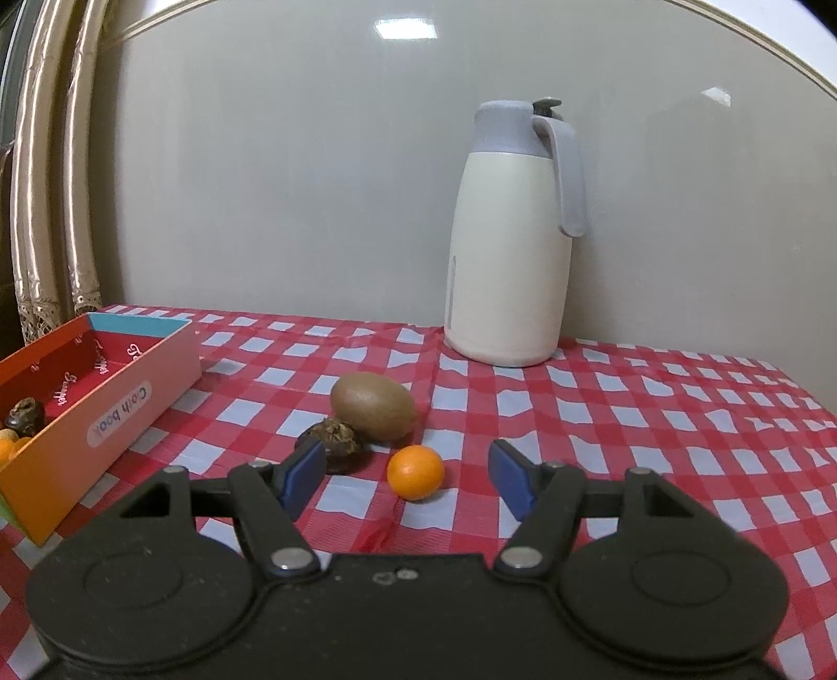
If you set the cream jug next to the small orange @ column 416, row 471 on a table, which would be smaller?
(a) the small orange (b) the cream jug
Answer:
a
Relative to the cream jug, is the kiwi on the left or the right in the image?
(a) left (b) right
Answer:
a
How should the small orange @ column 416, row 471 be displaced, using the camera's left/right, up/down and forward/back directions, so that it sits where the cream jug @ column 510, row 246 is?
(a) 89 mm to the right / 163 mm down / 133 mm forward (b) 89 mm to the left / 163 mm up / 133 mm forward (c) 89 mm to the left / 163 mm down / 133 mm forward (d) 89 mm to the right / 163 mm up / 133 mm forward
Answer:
d
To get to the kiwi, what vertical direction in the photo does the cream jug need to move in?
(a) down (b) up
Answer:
a
